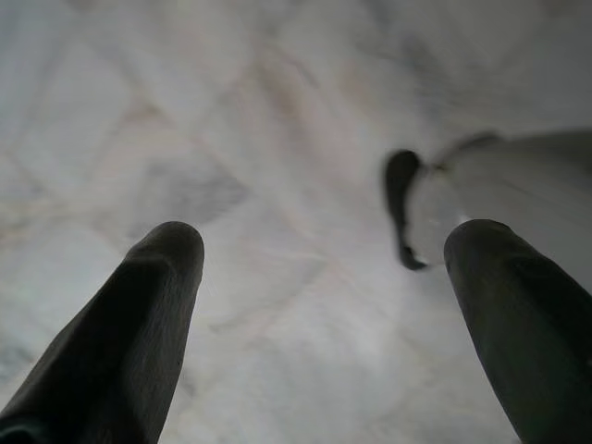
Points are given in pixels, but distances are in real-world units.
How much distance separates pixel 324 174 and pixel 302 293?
19.4 cm

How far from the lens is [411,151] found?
21.77 inches

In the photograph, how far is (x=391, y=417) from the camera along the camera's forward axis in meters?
0.61

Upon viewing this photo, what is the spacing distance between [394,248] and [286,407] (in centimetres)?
32.6

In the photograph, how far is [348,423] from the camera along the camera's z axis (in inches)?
24.43

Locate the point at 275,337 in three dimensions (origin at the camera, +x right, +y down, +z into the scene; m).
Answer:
(-0.040, 0.193, 0.615)

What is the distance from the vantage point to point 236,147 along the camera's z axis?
0.58 meters

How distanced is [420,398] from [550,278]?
0.62m

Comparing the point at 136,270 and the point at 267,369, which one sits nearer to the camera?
the point at 136,270

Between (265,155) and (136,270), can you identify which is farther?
(265,155)

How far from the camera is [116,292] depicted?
67 millimetres

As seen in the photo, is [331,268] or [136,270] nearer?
[136,270]

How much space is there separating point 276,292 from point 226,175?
8.05 inches

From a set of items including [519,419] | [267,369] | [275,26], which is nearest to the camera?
[519,419]

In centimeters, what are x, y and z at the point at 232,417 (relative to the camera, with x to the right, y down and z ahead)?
(-11.5, 34.1, 64.0)

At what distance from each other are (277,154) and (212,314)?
287mm

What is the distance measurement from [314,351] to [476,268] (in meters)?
0.56

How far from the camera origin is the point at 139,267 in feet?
0.24

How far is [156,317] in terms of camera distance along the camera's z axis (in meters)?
0.07

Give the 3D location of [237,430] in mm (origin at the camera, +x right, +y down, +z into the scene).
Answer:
(-108, 365, 642)

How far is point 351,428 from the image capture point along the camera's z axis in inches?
24.46

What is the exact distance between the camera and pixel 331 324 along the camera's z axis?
1.976ft

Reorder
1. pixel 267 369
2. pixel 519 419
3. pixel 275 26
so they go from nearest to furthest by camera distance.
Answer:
pixel 519 419 < pixel 275 26 < pixel 267 369
